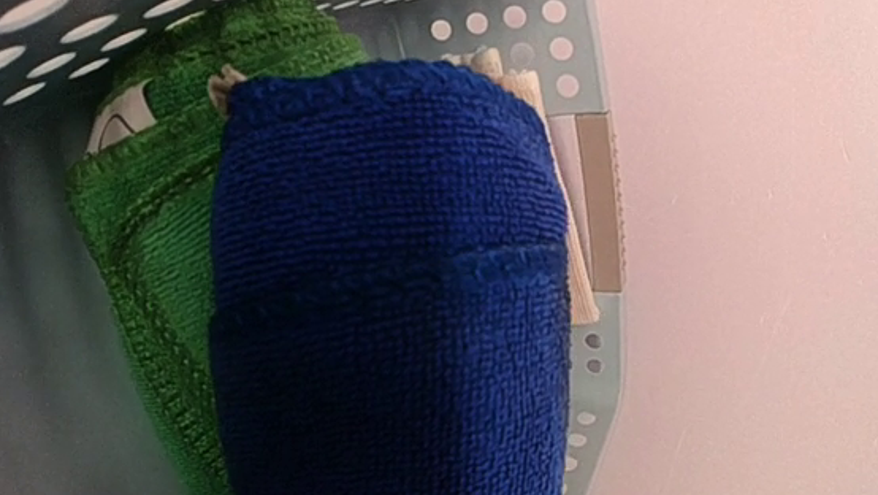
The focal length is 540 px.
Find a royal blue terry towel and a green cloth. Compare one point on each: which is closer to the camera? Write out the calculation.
Royal blue terry towel: pixel (390, 330), depth ~ 6.1 cm
Green cloth: pixel (154, 210), depth ~ 8.4 cm
Depths: 6.1 < 8.4
Closer: royal blue terry towel
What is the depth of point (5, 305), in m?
0.098
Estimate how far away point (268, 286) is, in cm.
6.3
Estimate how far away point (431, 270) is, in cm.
6.0
